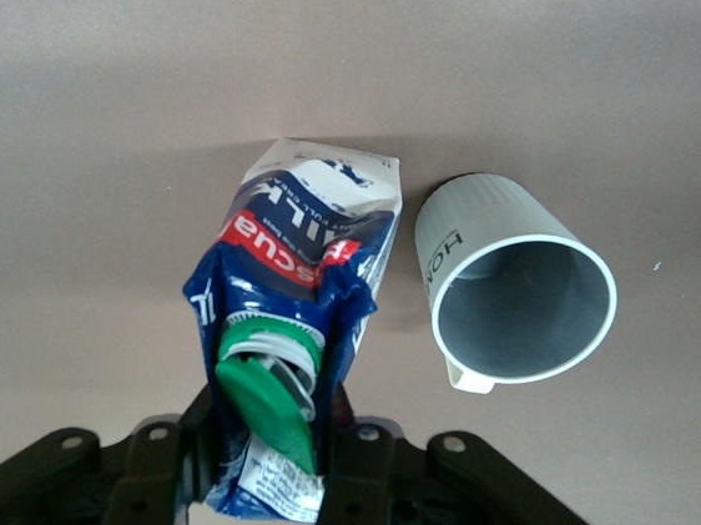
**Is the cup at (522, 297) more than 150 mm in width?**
No.

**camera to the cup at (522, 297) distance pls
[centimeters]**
29 cm.

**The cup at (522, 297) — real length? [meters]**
0.11 m.

